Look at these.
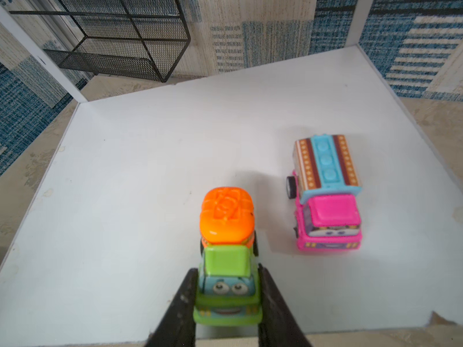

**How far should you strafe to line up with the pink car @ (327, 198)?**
Right by 1.8 inches

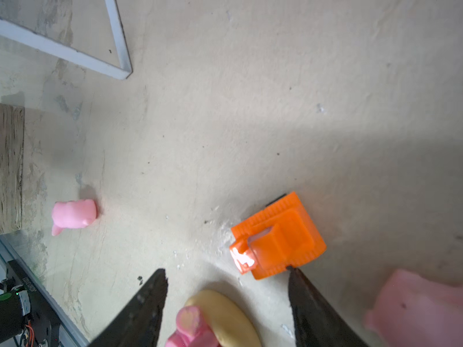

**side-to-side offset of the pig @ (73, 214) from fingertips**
Left by 5.7 inches

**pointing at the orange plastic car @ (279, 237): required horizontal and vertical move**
Right by 1.0 inches and up by 0.9 inches

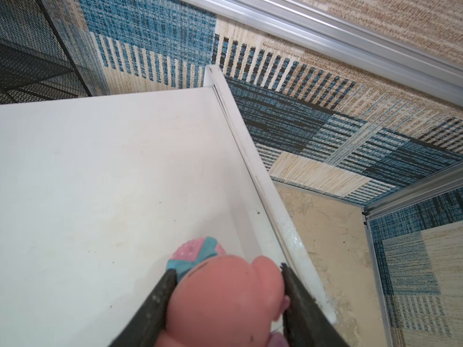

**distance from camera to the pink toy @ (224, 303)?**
2.7 inches

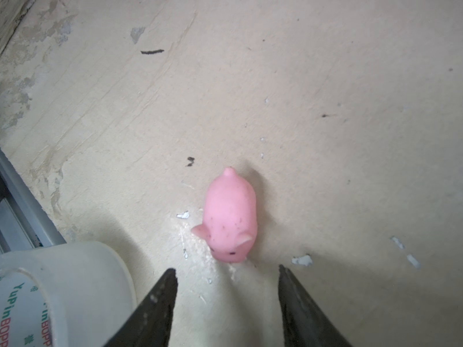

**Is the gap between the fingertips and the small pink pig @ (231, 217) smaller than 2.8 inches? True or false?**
True

